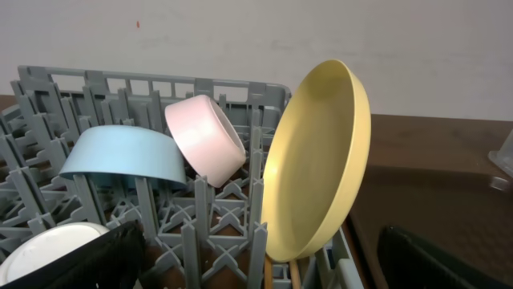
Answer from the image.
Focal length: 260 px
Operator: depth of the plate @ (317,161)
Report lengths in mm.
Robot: Roughly 259 mm from the viewpoint.
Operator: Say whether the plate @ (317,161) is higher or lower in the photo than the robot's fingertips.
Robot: The plate @ (317,161) is higher in the photo.
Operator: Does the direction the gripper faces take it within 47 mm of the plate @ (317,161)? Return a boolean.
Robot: false
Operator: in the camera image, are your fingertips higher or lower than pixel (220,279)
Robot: In the camera image, the fingertips appear higher than pixel (220,279).
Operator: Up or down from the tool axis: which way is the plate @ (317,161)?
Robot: Go down.
